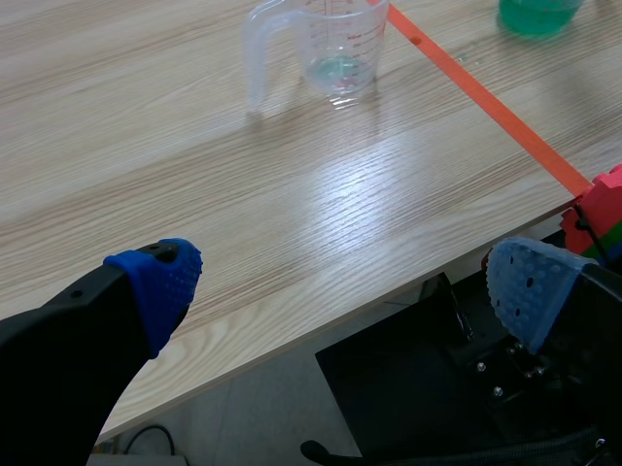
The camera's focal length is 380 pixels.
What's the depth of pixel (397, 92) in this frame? Maybe 364 millimetres.
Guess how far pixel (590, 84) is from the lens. It's about 350 millimetres away.
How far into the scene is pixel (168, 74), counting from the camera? Maybe 400 millimetres.
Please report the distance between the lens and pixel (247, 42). The camera is 315 millimetres from pixel (247, 42).
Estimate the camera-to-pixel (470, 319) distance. Around 462 millimetres.
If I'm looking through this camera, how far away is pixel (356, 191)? The camera is 311 millimetres from pixel (356, 191).
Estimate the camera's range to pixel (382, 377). 455 millimetres.
